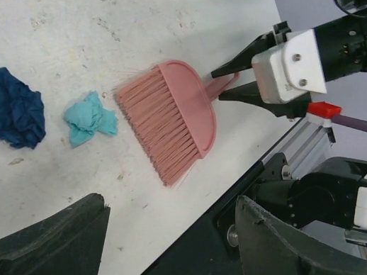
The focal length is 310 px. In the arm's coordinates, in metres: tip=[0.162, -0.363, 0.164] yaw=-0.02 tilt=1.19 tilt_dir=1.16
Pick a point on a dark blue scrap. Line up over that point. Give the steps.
Dark blue scrap: at (11, 107)
Spot straight below the gripper: (50, 202)
Error right in the image: about -0.040 m
Error up in the image: about 0.071 m
Image right, in the arm's axes = (cos(yaw), sin(yaw)) = (cos(-0.02), sin(-0.02)) = (1.000, -0.020)
Image up, in the arm's axes = (-sin(yaw), cos(yaw)) = (0.020, 1.000)
Move = error right * image right + error up * image up = -0.040 * (1.000, -0.020) + 0.071 * (0.020, 1.000) = (-0.039, 0.072) m
Target = tip + move = (0.162, -0.363) + (-0.039, 0.072) = (0.123, -0.291) m
Length of the move = sqrt((-0.039)^2 + 0.072^2) = 0.082 m
Already lined up (within 0.02 m)? 0.082 >= 0.02, so no
